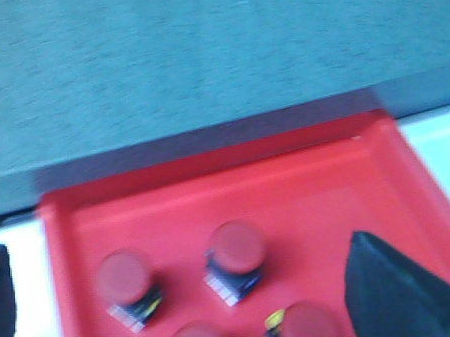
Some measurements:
Which half of a non-mirrored copy of this photo contains the red button at (x=123, y=278), right or left?
=> Left
Which side border of the image, left or right, has less space between it and the red plastic tray at (x=313, y=185)?
=> Right
Is the red button at (x=123, y=278) lost if only the right half of the frame is kept?
=> Yes
